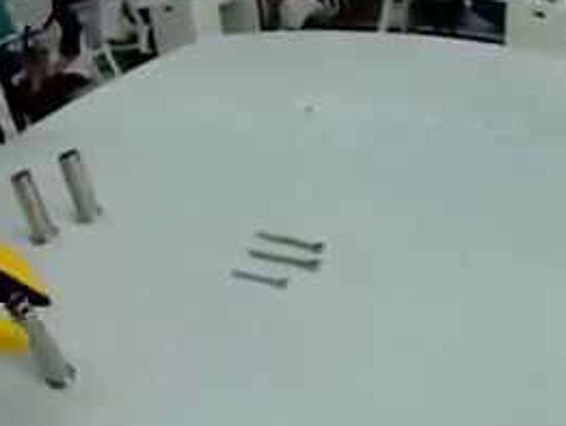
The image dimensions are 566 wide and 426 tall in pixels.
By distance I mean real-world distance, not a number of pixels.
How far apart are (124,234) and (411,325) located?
0.773 ft

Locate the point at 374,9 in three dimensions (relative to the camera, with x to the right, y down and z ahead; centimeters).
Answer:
(103.2, -223.4, 461.8)

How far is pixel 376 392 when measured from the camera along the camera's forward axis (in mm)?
211

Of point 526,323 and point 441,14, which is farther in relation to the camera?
point 441,14

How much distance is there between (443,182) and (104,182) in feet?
1.08

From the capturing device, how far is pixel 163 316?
271 mm

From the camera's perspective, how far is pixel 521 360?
217 millimetres

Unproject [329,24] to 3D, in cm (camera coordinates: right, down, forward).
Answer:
(49.5, -188.5, 431.7)

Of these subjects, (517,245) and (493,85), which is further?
(493,85)

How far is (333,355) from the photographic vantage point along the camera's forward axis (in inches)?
9.20

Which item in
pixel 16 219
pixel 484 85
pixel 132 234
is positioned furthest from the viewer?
pixel 484 85

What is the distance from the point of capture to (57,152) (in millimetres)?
560

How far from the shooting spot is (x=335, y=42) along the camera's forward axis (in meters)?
0.95

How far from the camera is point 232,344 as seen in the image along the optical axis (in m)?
0.25

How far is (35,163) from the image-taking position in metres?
0.54

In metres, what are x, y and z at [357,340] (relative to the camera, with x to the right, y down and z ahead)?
(0.042, 0.068, 0.242)

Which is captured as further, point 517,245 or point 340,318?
point 517,245

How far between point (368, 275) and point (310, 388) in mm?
94

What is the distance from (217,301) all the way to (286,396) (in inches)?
3.39

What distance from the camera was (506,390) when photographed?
20.2 cm

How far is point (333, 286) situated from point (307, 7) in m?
4.36

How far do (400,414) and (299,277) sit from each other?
0.382ft

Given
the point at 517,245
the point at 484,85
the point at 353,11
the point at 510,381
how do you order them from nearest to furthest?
the point at 510,381, the point at 517,245, the point at 484,85, the point at 353,11
